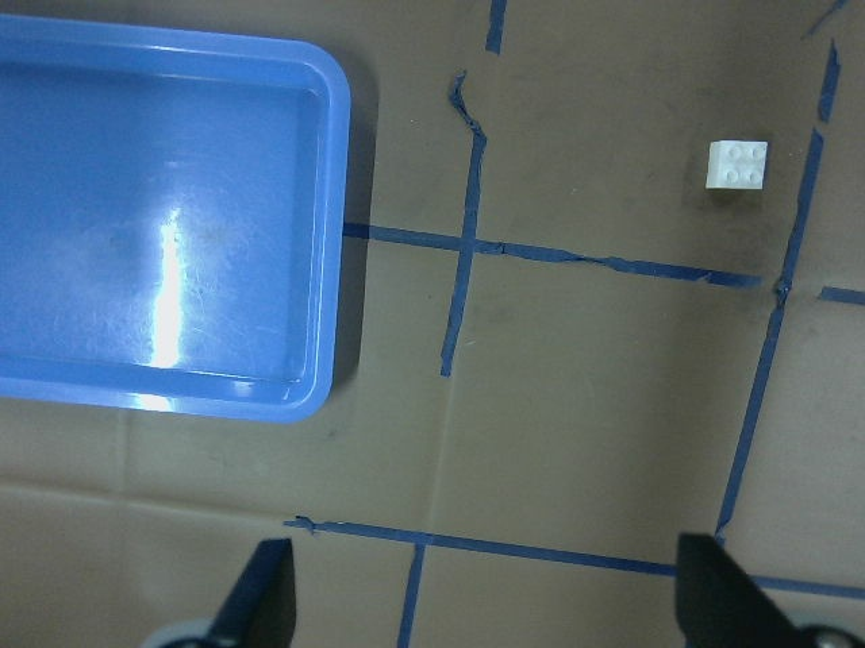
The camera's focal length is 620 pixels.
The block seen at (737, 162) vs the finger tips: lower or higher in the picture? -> higher
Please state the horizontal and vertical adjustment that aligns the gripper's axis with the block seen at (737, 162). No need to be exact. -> right 20 cm and up 14 cm
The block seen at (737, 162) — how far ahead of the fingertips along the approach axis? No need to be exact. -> 29 cm
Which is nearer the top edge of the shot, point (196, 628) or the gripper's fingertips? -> the gripper's fingertips
